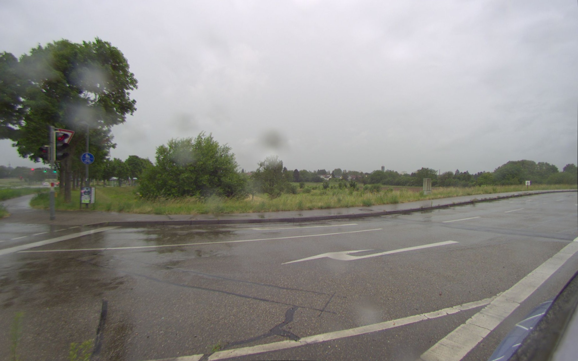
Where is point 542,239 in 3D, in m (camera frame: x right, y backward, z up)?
(6.38, -7.41, -1.48)

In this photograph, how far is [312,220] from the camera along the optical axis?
1223cm

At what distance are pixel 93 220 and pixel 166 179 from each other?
9.02 meters

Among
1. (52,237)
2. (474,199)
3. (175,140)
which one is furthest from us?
(175,140)

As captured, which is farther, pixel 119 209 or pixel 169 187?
pixel 169 187

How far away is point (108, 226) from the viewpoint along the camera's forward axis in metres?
10.9

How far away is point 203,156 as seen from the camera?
22.5 m

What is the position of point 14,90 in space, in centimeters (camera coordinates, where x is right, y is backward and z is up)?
(-1396, -1541, 431)

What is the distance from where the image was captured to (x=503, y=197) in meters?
23.9

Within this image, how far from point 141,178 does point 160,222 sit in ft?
44.1

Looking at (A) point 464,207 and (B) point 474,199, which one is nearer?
(A) point 464,207

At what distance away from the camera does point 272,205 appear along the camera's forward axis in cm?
1459

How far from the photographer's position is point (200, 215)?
12.4 metres

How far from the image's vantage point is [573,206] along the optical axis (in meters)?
16.2

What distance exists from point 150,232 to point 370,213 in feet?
30.3

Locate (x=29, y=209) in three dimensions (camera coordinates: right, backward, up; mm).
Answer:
(-13775, -16093, -1700)

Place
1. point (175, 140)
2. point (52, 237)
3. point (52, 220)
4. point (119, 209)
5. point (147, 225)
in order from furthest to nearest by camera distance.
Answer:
point (175, 140) > point (119, 209) > point (52, 220) > point (147, 225) > point (52, 237)

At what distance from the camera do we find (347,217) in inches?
509

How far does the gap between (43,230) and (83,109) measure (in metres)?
9.50

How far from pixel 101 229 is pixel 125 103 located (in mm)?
12481

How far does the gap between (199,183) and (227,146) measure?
443 centimetres

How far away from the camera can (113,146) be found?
20.7 meters
